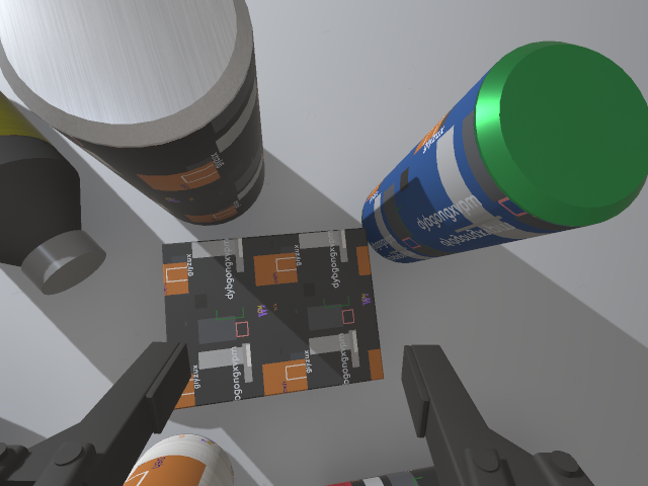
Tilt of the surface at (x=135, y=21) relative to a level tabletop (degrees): 0
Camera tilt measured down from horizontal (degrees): 79
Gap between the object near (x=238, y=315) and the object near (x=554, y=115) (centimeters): 0.6
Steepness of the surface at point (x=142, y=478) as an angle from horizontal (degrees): 90
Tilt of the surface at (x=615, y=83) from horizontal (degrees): 0
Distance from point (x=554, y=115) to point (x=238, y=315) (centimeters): 14.5
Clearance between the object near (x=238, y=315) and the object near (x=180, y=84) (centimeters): 1.3
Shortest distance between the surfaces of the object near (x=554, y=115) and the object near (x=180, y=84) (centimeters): 6.2
